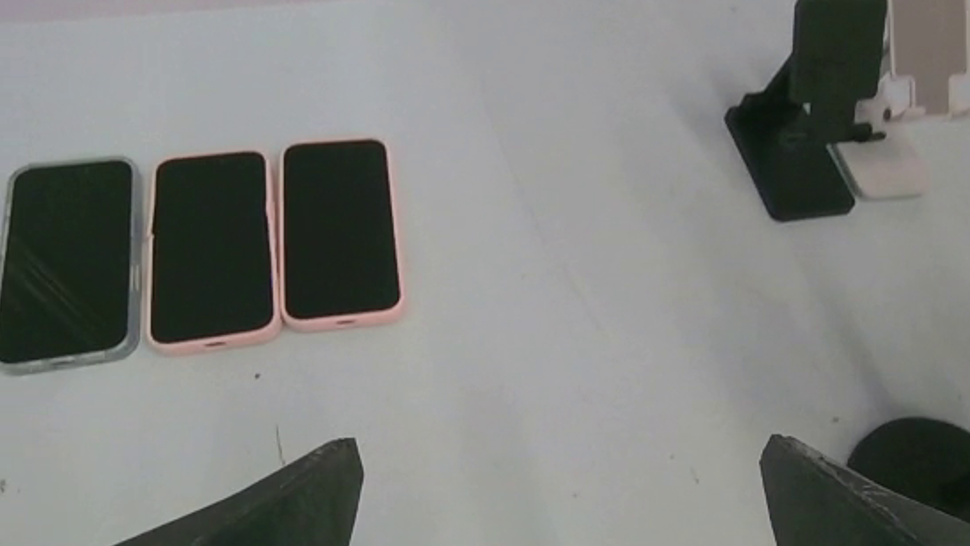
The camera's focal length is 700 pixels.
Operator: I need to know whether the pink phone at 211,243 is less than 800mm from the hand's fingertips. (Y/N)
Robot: Y.
